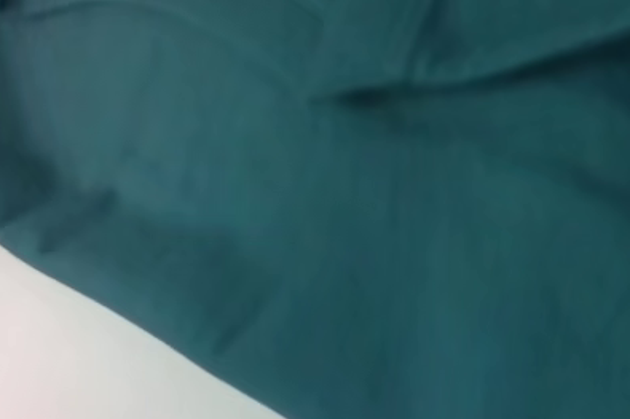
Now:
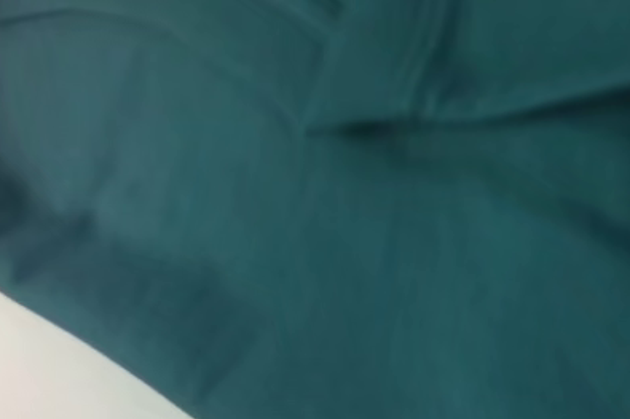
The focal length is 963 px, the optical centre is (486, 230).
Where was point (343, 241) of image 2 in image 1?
[345, 201]
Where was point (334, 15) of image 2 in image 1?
out of view
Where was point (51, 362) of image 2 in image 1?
[80, 329]
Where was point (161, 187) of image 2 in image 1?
[178, 160]
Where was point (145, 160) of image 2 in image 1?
[164, 136]
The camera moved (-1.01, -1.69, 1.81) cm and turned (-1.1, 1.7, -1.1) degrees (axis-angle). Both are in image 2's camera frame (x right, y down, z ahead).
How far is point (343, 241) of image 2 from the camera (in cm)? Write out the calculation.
Same point in image 1: (345, 201)
Lens distortion: small
With the camera's turn undone = (345, 201) rotated by (1.1, -1.7, 1.1) degrees = (316, 179)
Parallax in y = 179 − 241 = -62 px
Pixels from centre = 179 − 230 = -51 px
Depth = (focal length × move down − pixels from centre × move ahead) ÷ parallax = (963 × (-1.69) − (-51) × 1.81) ÷ (-62) = (-1627.47 − (-92.31)) ÷ (-62) = -1535.16 ÷ (-62) = 24.8 cm
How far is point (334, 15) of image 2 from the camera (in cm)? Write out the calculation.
Same point in image 1: out of view, so can't triangulate
Estimated depth ≈ 25.7 cm
